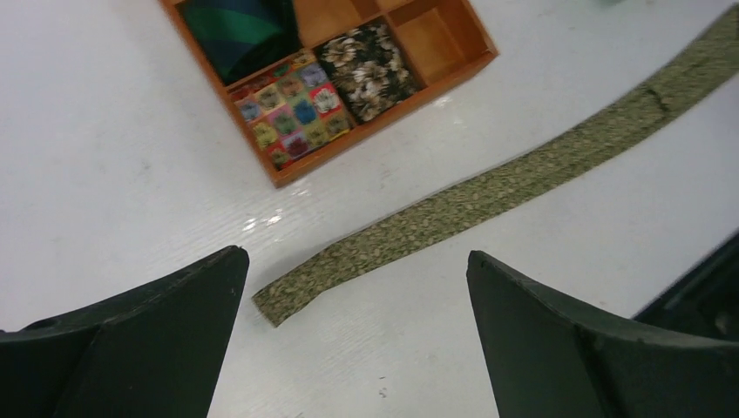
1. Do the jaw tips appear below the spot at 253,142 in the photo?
Yes.
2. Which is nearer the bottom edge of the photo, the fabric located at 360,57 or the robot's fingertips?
The robot's fingertips are closer to the bottom edge than the fabric located at 360,57.
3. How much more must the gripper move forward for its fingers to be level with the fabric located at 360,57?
Counting only the direction the gripper points, the fabric located at 360,57 is ahead of the jaw tips by 223 mm.
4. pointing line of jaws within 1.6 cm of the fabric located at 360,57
no
